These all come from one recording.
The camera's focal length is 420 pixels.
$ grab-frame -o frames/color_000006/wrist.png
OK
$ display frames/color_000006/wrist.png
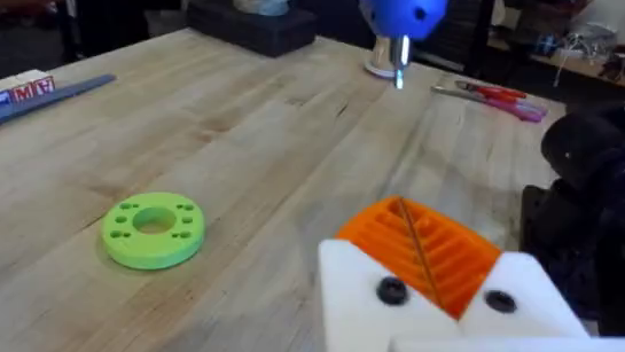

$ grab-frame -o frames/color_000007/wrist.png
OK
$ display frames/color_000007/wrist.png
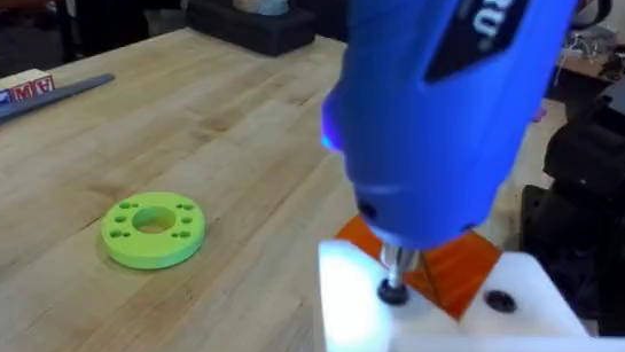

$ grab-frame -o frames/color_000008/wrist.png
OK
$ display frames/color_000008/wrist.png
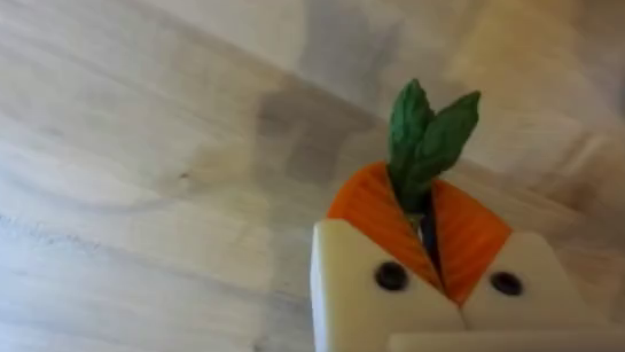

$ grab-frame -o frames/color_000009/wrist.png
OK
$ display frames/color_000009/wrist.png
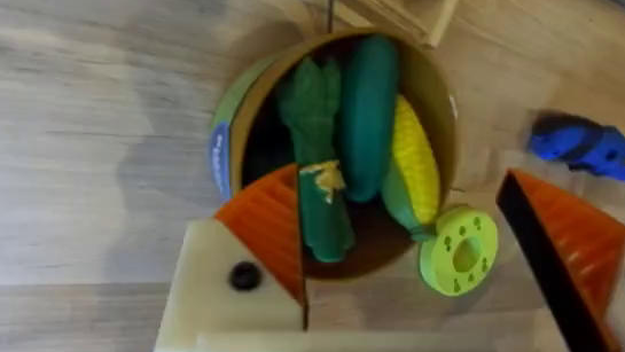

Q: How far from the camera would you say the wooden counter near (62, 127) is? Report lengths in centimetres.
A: 24.1
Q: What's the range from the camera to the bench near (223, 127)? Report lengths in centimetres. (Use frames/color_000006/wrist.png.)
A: 57.5
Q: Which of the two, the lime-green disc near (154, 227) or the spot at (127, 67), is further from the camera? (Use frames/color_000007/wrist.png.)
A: spot at (127, 67)
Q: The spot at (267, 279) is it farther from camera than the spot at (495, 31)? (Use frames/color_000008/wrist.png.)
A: yes
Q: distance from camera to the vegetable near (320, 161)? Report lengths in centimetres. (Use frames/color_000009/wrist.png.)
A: 21.8
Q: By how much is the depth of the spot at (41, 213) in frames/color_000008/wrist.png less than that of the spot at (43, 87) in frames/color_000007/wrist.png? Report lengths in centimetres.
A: 32.7
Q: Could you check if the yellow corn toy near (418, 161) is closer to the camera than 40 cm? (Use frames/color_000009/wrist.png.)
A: yes
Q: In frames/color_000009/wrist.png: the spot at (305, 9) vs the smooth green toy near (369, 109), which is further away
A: spot at (305, 9)
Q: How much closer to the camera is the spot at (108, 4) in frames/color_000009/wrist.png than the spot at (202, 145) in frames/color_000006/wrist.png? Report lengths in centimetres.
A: 28.7
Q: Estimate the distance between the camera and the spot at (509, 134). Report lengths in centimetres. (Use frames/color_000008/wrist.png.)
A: 24.2
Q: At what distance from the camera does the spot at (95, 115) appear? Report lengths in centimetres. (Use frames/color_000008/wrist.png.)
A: 21.0
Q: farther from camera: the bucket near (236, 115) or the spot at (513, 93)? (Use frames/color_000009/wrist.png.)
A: spot at (513, 93)
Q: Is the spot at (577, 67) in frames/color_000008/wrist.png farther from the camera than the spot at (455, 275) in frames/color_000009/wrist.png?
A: no
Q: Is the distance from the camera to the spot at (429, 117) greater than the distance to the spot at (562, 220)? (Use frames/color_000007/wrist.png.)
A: no
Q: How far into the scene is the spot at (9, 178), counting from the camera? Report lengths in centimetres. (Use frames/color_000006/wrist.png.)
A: 42.2
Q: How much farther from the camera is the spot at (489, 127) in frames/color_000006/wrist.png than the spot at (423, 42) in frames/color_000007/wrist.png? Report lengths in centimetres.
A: 62.8
